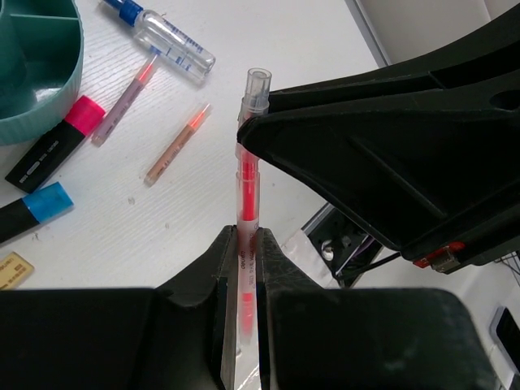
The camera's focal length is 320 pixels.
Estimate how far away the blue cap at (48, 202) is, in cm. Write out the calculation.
True span: about 2.6 cm
Edges: (41, 189), (55, 215)
Apparent span = sqrt((55 - 41)^2 + (215 - 189)^2) = 30 px
Distance = focal length * true span / apparent span = 320 * 2.6 / 30 = 27.7 cm
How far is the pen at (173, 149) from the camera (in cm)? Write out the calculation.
True span: about 12.2 cm
Edges: (146, 184), (209, 105)
Apparent span = sqrt((209 - 146)^2 + (184 - 105)^2) = 101 px
Distance = focal length * true span / apparent span = 320 * 12.2 / 101 = 38.7 cm
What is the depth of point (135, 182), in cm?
33.7
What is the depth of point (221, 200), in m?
0.386
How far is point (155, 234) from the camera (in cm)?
34.4
